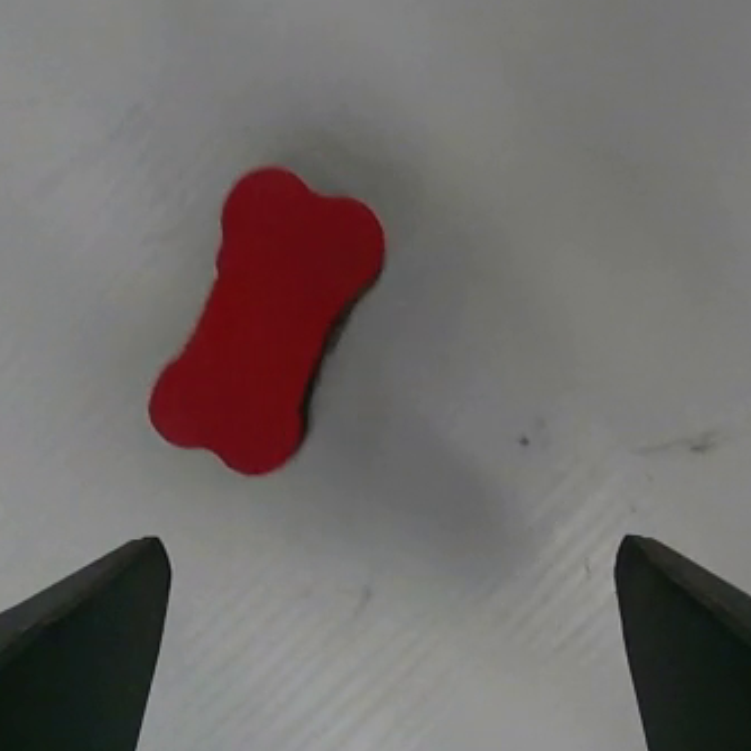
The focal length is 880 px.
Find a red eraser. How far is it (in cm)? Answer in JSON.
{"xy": [300, 252], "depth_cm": 21.9}
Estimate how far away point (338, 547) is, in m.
0.24
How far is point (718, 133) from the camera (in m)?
0.23
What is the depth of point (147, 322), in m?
0.23
